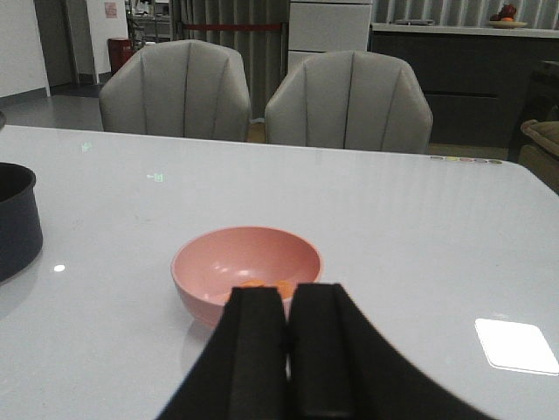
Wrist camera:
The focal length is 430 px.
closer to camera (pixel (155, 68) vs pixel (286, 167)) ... Pixel (286, 167).
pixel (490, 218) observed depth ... 24.6 in.
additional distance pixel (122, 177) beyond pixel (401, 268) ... 9.1 in.
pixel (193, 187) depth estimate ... 27.3 in.
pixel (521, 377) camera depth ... 13.7 in.
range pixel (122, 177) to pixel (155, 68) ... 30.4 in.
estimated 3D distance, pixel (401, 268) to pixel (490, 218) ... 8.5 in.
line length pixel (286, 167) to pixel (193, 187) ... 7.4 in.
